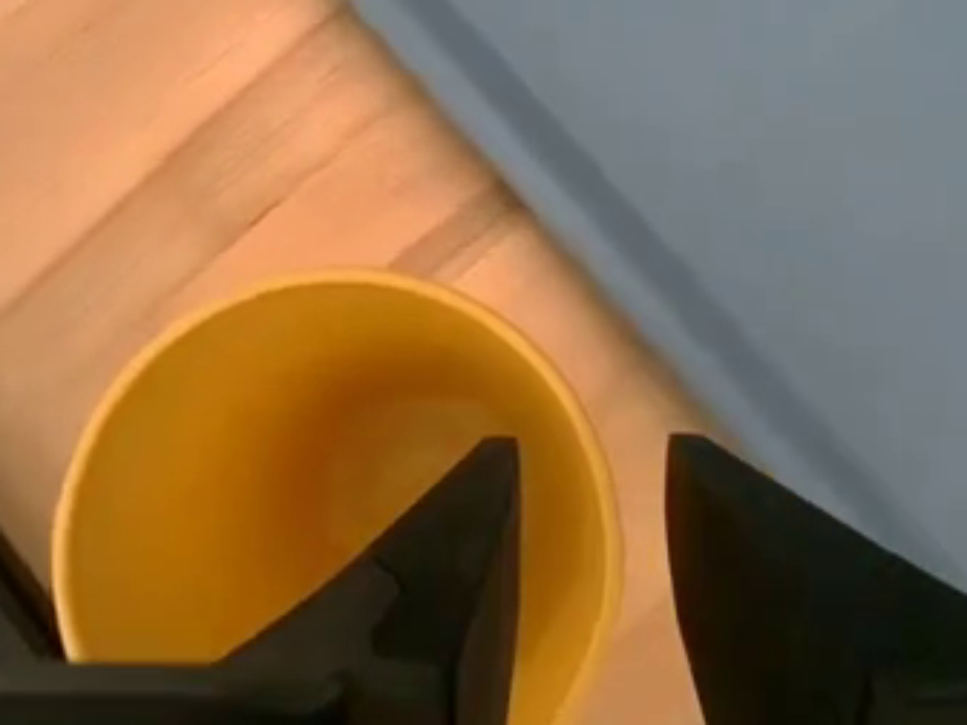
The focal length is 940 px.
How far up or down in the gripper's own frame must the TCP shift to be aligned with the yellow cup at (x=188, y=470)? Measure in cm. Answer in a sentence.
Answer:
For the arm to point straight at the yellow cup at (x=188, y=470), its up/down shift in the tool frame is 2.0 centimeters down.
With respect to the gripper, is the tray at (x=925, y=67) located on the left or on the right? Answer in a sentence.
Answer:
For alignment with the tray at (x=925, y=67), the direction of travel is right.
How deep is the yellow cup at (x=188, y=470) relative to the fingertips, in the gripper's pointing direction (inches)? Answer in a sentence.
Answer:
The yellow cup at (x=188, y=470) lies ahead of the gripper tips, along the gripper axis, by 1.5 inches.
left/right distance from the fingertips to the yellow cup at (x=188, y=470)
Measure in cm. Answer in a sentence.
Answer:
Relative to the jaws, the side-to-side position of the yellow cup at (x=188, y=470) is 6.1 centimeters left.
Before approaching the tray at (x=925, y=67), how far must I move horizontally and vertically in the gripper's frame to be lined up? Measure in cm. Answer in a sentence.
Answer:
To center the tray at (x=925, y=67) on the tool axis, the gripper moves 10.0 centimeters right and 3.5 centimeters up.
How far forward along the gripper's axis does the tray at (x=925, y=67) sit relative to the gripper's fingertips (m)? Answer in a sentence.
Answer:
The forward offset of the tray at (x=925, y=67) from the gripper's fingertips along the gripper's axis is 0.151 meters.
